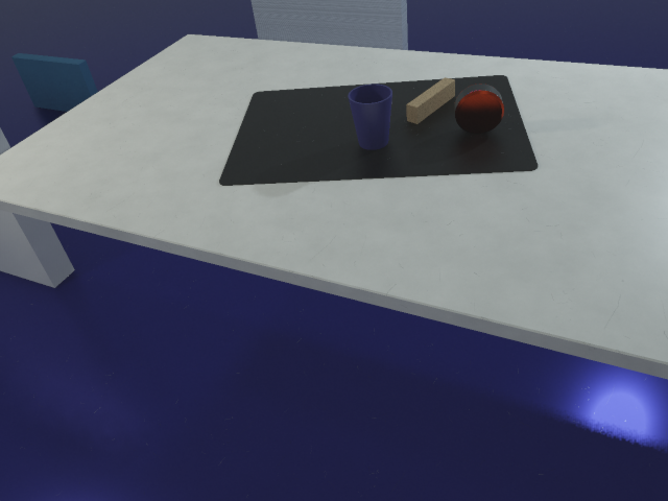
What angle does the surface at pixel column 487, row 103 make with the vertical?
0 degrees

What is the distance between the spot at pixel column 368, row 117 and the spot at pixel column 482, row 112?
20.4 centimeters

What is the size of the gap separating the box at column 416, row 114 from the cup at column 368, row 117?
6.3 centimeters

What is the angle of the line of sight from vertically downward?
50 degrees

